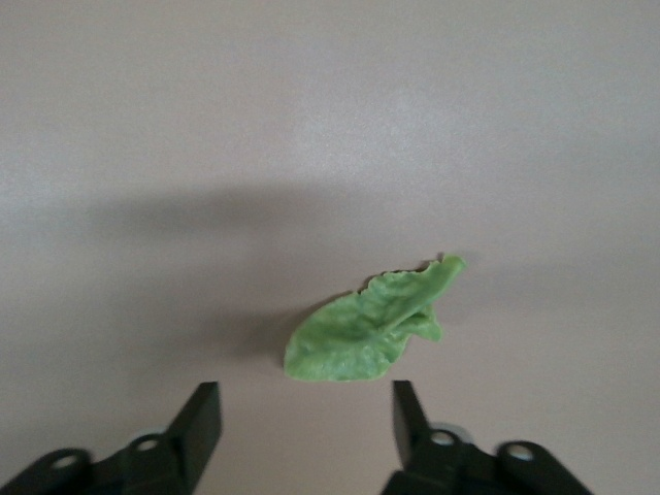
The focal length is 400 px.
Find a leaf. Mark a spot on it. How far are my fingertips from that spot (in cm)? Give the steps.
Where the fingertips would meet: pixel (306, 394), depth ≈ 16.4 cm
Leaf: pixel (366, 335), depth ≈ 28.5 cm
Ahead = object depth - fingertip depth = 28.5 - 16.4 = 12.1 cm
Right of the fingertips ≈ 3.5 cm
Down from the fingertips ≈ 0.2 cm
Distance = √(ahead² + right² + down²) = √(12.1² + 3.5² + 0.2²) = 12.6 cm
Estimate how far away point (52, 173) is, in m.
0.264
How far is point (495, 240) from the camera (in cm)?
28.6
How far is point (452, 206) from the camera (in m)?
0.280
